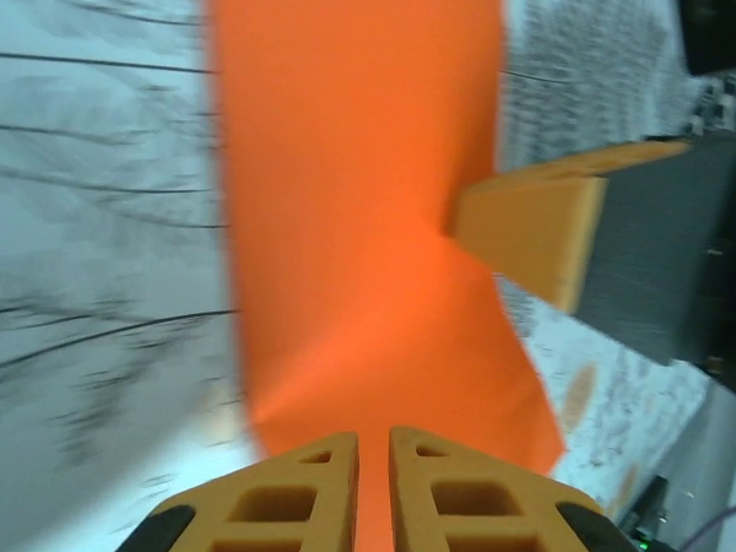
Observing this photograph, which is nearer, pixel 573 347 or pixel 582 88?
pixel 582 88

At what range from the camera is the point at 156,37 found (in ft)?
0.26

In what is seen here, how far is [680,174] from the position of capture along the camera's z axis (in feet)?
0.38

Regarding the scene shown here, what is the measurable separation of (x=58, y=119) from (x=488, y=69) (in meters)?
0.12

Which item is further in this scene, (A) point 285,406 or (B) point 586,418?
(B) point 586,418

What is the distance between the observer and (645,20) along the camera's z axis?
0.22 m

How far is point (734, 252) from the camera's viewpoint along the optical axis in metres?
0.13

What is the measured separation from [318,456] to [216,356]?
1.32 inches

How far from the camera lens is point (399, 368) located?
14.0cm

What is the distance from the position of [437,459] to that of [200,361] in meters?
0.05

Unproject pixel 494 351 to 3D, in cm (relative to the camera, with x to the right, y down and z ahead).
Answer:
(4.6, 2.7, 17.4)

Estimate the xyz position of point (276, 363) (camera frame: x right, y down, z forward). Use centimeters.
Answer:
(-2.1, 2.0, 11.1)

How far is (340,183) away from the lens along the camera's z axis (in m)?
0.11

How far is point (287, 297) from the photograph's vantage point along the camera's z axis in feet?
0.36

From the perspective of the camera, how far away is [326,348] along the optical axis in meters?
0.12

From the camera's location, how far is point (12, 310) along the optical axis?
7.3 centimetres

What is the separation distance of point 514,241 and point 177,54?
0.09 meters

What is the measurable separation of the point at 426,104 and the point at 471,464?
92 millimetres

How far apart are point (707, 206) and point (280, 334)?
10.8 cm

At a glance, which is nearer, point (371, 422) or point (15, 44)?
point (15, 44)

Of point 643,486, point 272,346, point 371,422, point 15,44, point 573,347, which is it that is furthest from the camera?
point 643,486

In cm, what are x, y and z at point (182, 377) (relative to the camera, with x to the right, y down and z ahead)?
(-3.7, 2.0, 9.5)

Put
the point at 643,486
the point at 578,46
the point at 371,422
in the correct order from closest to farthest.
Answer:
the point at 371,422 < the point at 578,46 < the point at 643,486
